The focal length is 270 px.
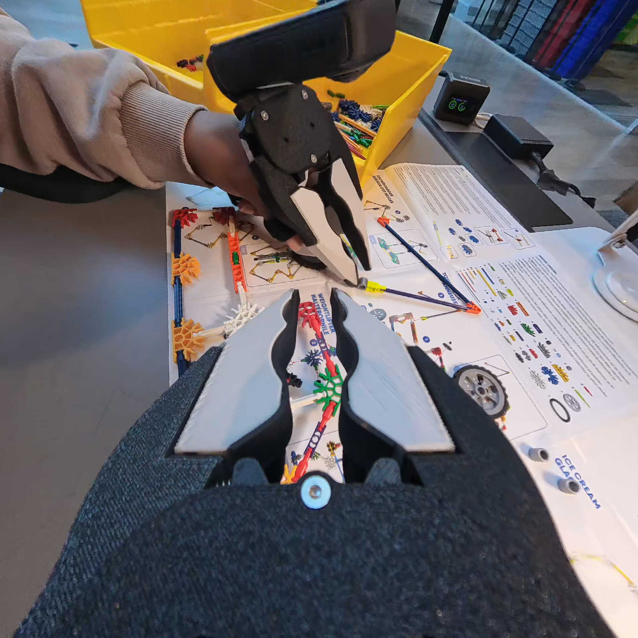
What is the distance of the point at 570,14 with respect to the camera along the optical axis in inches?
122.26

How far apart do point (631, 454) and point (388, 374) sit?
11.00 inches

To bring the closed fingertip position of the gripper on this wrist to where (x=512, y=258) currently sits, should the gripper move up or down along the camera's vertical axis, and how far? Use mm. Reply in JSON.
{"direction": "up", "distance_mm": 58}

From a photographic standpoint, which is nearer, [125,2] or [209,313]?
[209,313]

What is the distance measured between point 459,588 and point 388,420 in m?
0.032

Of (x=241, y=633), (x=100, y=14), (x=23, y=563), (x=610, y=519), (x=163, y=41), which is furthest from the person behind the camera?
(x=163, y=41)

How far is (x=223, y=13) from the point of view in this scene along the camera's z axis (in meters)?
0.493

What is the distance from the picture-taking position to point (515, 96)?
109.41 inches

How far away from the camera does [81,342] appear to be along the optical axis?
0.204 meters

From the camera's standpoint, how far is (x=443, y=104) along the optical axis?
495 mm

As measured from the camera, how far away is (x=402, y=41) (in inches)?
16.19

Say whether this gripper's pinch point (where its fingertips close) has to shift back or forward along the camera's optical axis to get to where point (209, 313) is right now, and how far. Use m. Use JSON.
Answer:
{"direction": "forward", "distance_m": 0.079}

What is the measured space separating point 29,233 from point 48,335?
121 millimetres

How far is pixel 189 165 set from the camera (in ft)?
0.762

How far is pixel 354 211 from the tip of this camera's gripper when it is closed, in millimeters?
125

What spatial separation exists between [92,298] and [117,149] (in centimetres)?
12.9

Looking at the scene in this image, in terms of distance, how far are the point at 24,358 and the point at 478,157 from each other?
0.642 metres

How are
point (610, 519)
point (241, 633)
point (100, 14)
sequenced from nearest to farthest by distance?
1. point (241, 633)
2. point (610, 519)
3. point (100, 14)

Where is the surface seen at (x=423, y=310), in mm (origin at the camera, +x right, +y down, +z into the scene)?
(104, -8, 265)

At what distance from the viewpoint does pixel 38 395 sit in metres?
0.181

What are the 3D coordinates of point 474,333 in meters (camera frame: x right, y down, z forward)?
(0.150, 0.014, 0.258)

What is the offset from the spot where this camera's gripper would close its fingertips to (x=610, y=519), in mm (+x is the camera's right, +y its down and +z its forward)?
(204, 155, 35)

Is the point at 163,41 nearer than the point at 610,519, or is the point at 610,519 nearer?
the point at 610,519

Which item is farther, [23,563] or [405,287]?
[405,287]

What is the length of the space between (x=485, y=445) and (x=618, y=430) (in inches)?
10.67

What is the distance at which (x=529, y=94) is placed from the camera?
2.885 metres

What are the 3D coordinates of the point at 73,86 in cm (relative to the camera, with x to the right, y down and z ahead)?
(-19.0, -18.0, 20.7)
